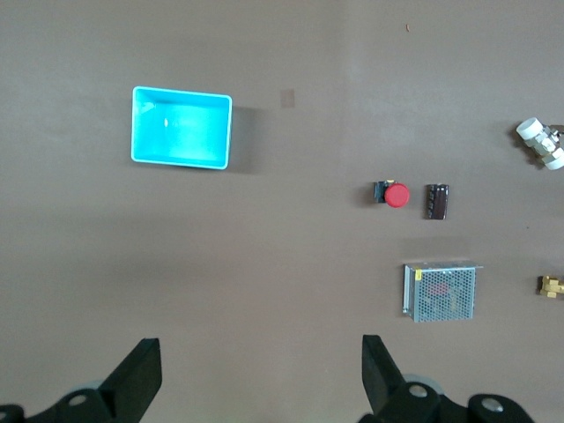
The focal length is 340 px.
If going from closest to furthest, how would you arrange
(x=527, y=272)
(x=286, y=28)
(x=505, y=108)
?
(x=286, y=28) → (x=505, y=108) → (x=527, y=272)

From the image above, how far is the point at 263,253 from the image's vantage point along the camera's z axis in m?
0.614

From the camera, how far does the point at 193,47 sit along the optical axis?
0.553 meters

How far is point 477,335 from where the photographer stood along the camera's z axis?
66.1cm

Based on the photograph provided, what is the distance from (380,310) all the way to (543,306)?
1.057 feet

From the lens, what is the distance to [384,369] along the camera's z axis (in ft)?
0.390

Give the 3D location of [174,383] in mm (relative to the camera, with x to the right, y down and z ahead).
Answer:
(-211, 322, 647)

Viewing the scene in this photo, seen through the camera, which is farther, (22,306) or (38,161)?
(22,306)

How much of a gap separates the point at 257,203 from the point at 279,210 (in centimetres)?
4.1

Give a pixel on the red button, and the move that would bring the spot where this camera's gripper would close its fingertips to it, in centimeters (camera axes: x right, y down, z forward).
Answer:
[392, 194], offset (17.7, -9.5, 36.4)

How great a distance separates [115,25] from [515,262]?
815 mm

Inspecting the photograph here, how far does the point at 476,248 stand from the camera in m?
0.632

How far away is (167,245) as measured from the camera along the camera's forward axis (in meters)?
0.603

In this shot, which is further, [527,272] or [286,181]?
[527,272]

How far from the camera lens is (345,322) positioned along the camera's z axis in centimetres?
64.4

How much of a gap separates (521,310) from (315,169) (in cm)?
48.8

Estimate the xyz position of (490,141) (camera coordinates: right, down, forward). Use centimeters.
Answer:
(36.4, -13.1, 60.0)

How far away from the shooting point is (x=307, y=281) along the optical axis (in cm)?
62.6

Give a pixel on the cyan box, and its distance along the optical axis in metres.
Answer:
(181,127), 0.570 metres
